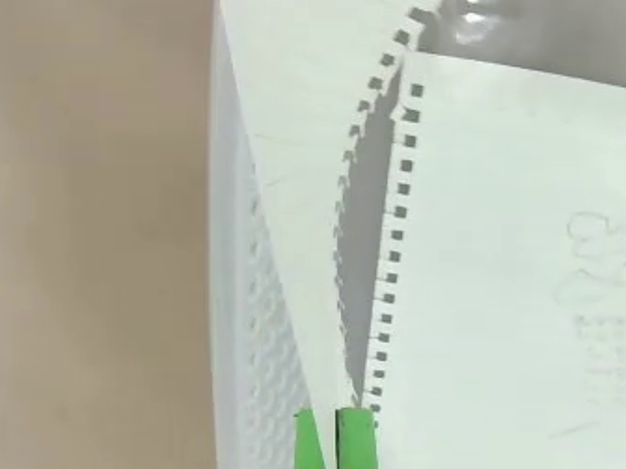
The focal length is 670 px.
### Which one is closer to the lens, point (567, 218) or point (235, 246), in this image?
point (235, 246)

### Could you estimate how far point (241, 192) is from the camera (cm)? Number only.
16.6

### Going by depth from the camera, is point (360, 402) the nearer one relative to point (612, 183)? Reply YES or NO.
NO

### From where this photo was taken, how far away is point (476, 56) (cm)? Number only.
20.3

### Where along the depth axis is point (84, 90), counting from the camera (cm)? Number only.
24.7

